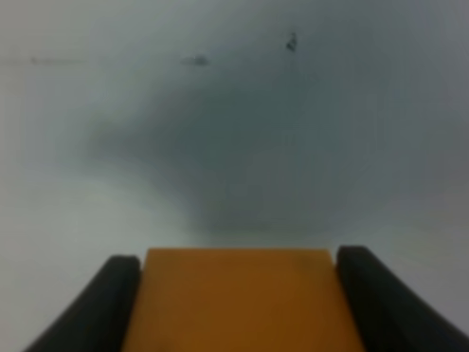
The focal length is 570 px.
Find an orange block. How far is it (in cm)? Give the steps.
Pixel: (211, 305)
Opposite edges: (135, 305), (347, 305)
Span in the image = 347 - 135 = 212 px
Physical span ≈ 3.9 cm
Depth = focal length * physical span / span in the image = 570 * 3.9 / 212 = 10.5 cm
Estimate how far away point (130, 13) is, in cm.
17.9
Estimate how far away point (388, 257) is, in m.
0.188
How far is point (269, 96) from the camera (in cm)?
18.1
